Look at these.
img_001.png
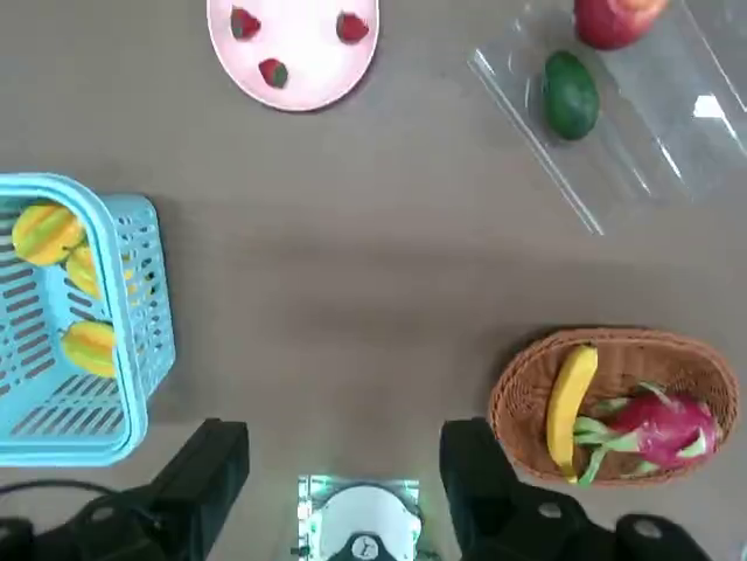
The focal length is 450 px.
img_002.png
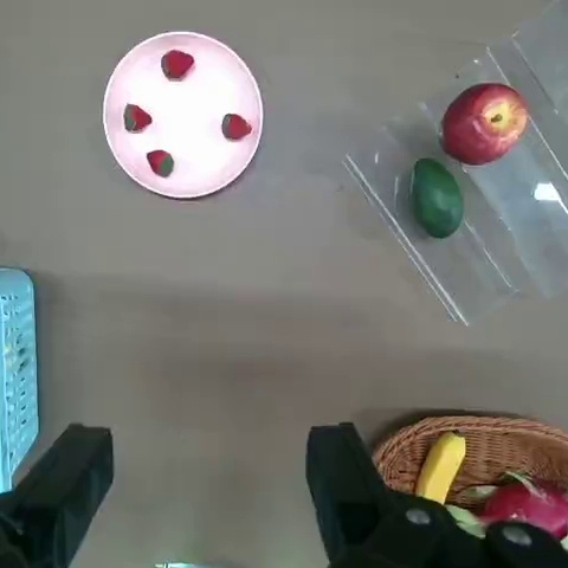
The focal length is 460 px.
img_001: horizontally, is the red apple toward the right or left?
right
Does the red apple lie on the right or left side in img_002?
right
